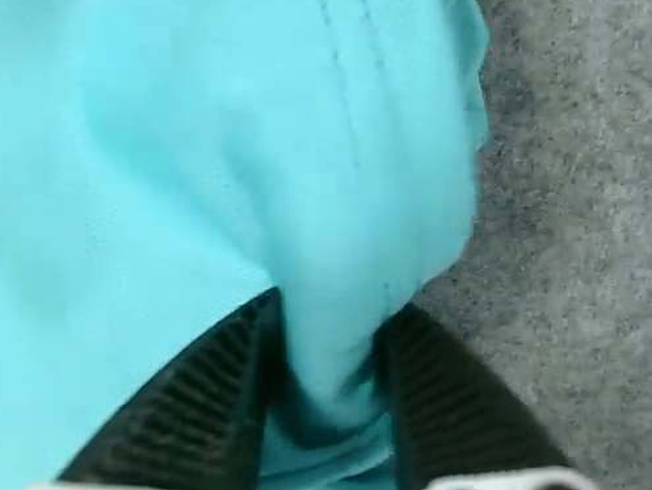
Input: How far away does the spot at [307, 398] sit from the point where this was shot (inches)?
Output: It's roughly 5.1in from the lens.
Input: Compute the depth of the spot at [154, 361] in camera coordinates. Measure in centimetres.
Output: 14.7cm, roughly.
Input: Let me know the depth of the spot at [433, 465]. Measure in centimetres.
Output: Roughly 8.6cm.
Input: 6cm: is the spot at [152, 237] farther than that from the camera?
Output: Yes.
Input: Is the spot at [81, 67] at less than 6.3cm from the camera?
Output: No.
